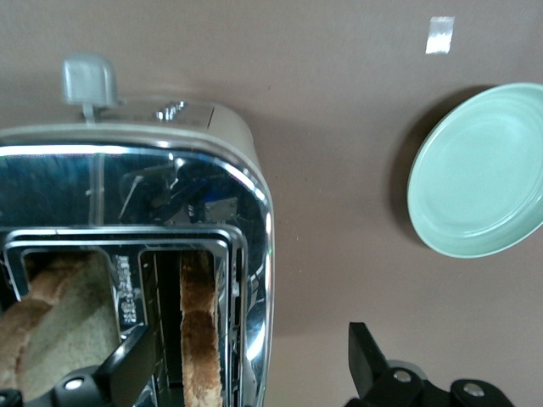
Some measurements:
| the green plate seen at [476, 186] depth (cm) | 37.7 |
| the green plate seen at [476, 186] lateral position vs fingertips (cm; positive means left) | -24.3 |
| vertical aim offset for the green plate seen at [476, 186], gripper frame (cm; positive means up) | 6.7 |
